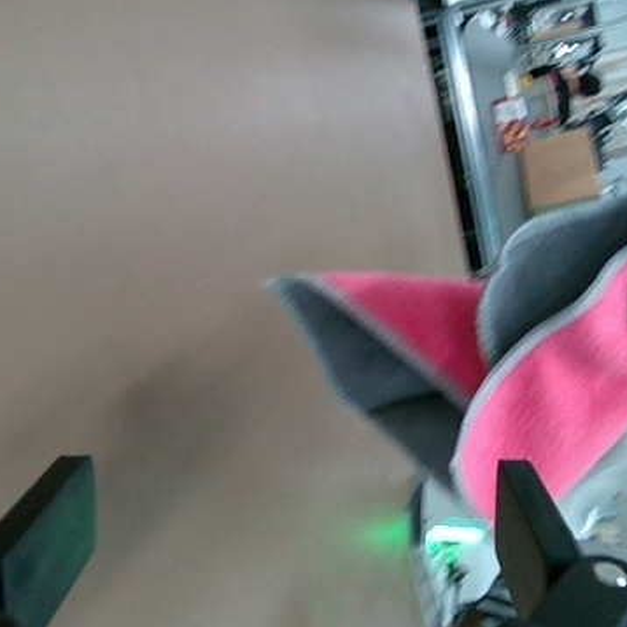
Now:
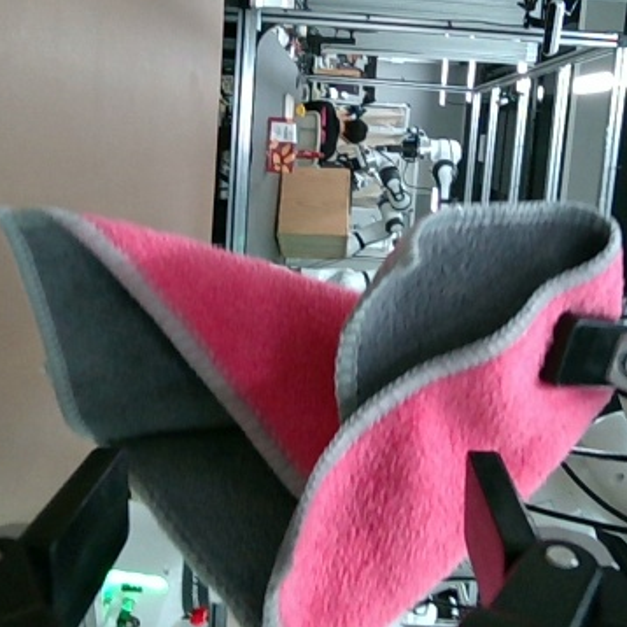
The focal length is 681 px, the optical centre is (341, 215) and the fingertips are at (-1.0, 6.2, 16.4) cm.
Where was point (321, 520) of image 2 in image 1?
[484, 438]
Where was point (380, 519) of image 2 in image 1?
[529, 430]
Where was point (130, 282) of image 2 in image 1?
[348, 311]
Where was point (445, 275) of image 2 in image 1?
[544, 264]
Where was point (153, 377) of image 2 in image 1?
[381, 365]
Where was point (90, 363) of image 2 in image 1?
[344, 362]
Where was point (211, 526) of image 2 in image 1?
[439, 454]
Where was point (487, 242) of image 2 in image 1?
[570, 235]
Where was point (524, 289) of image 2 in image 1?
[601, 262]
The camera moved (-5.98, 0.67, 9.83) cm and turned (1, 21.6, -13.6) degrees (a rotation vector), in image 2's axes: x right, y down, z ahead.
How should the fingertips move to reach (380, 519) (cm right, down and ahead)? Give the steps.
Same point in image 1: (529, 430)
Lens distortion: small
With the camera's turn undone = (529, 430) rotated by (-1, -21.6, 13.6) degrees = (214, 447)
Shift in x = 214 - 380 = -166 px
Pixels from centre = 214 - 341 = -127 px
Depth = (focal length * move right - pixels from centre * move ahead) / shift = (681 * (-5.98) - (-127) * 9.83) / (-166) = (-4072.38 - (-1248.41)) / (-166) = -2823.97 / (-166) = 17.0 cm
Right of the camera = (x - centre x) * depth / focal length = (380 - 341) * 17.0 / 681 = 1.0 cm
Down from the camera = (y - centre y) * depth / focal length = (519 - 215) * 17.0 / 681 = 7.6 cm
Offset = (right, down, depth) - fingertips = (1.0, 7.6, 17.0) - (-1.0, 6.2, 16.4) = (2.0, 1.4, 0.6) cm
Between the fingers? maybe
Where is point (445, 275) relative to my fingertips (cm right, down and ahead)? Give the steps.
Same point in image 1: (544, 264)
Lens distortion: small
With the camera's turn undone = (544, 264) rotated by (-1, -21.6, 13.6) degrees = (266, 289)
Shift in x = 266 - 445 = -179 px
Pixels from centre = 266 - 341 = -75 px
Depth = (focal length * move right - pixels from centre * move ahead) / shift = (681 * (-5.98) - (-75) * 9.83) / (-179) = (-4072.38 - (-737.25)) / (-179) = -3335.13 / (-179) = 18.6 cm
Right of the camera = (x - centre x) * depth / focal length = (445 - 341) * 18.6 / 681 = 2.8 cm
Down from the camera = (y - centre y) * depth / focal length = (275 - 215) * 18.6 / 681 = 1.6 cm
Offset = (right, down, depth) - fingertips = (2.8, 1.6, 18.6) - (-1.0, 6.2, 16.4) = (3.8, -4.6, 2.2) cm
Between the fingers? no
